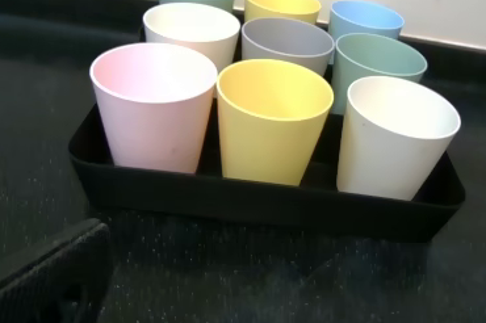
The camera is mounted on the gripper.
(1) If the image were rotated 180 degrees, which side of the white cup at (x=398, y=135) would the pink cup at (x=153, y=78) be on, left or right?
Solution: right
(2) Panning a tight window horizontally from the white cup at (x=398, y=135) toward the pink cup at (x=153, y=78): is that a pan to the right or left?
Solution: left
